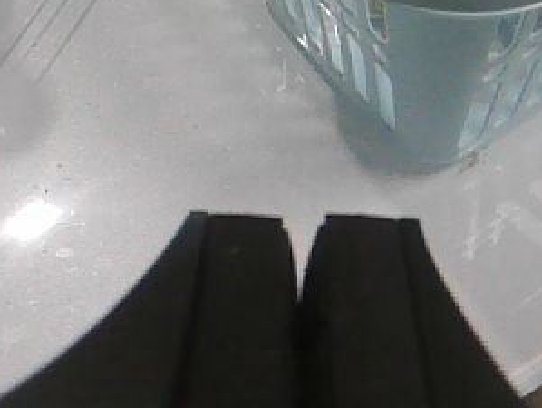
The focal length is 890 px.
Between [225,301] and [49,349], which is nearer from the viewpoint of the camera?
[225,301]

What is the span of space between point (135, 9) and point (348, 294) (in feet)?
1.35

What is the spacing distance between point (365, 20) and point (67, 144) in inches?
7.17

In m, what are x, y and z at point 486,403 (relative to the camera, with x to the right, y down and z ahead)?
(0.019, 0.017, 0.081)

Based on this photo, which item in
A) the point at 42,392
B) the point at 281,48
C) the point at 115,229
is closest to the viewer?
the point at 42,392

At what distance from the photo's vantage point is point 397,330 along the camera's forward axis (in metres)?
0.09

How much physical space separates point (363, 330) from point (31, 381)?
0.03m

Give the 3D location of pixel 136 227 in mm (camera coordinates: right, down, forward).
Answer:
(-63, 11, 424)

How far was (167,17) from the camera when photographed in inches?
18.80

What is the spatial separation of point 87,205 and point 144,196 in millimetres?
27

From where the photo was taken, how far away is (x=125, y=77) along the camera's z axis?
1.517 ft

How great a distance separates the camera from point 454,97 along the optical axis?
346 mm

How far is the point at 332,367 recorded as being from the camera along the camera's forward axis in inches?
3.34

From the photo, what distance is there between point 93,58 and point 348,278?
393 millimetres

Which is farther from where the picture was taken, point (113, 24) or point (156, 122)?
point (113, 24)

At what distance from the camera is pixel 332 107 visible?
0.44m

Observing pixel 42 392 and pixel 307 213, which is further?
pixel 307 213

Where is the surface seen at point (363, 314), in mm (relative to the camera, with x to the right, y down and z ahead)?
(9, 11, 93)

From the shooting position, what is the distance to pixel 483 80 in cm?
33.9

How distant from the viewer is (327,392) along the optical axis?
0.269 ft

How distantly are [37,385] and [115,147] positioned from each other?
37.1cm

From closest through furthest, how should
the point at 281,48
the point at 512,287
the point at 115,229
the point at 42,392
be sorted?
the point at 42,392 < the point at 512,287 < the point at 115,229 < the point at 281,48

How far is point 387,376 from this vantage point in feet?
0.28
